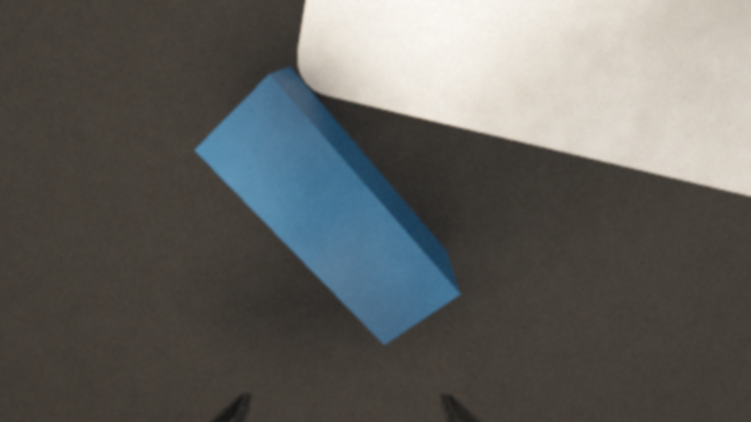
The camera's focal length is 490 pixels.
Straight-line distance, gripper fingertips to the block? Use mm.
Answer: From the end effector fingertips to the block it is 80 mm.
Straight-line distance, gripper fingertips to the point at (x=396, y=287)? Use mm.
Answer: From the end effector fingertips to the point at (x=396, y=287) it is 62 mm.
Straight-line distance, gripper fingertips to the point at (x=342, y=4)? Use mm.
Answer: From the end effector fingertips to the point at (x=342, y=4) it is 172 mm.
